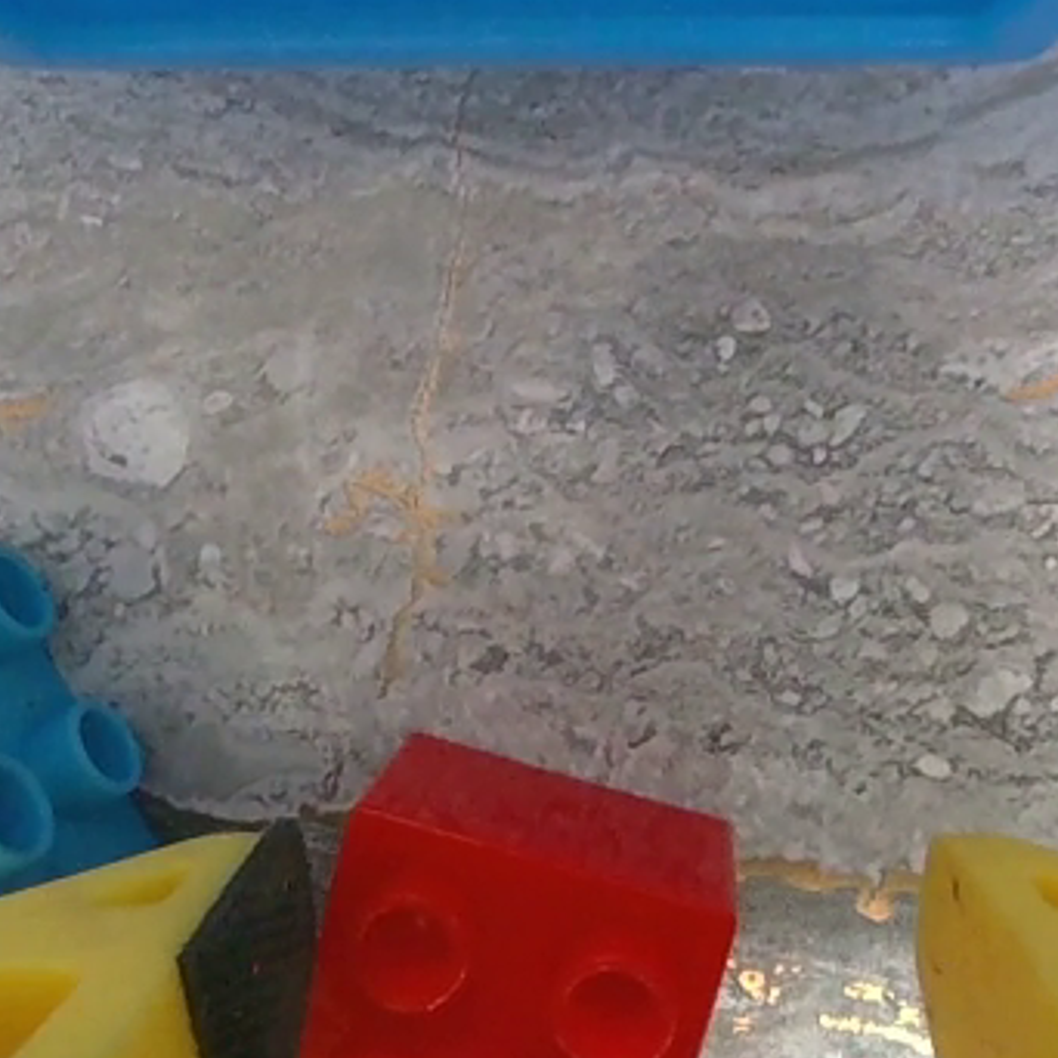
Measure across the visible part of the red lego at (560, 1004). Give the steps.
Actual size ≈ 3.0 cm
Edge pixels: (321, 945), (705, 1041)
Size in the image = √((705 - 321)² + (1041 - 945)²) = 396 px
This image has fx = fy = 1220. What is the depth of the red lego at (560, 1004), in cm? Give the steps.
Distance from the camera = focal length × actual size / size in the image = 1220 × 3.0 / 396 = 9.2 cm
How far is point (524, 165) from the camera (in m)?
0.109
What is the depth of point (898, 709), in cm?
10.9
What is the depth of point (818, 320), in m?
0.107
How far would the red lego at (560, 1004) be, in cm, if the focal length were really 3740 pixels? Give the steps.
Distance from the camera = focal length × actual size / size in the image = 3740 × 3.0 / 396 = 28.3 cm
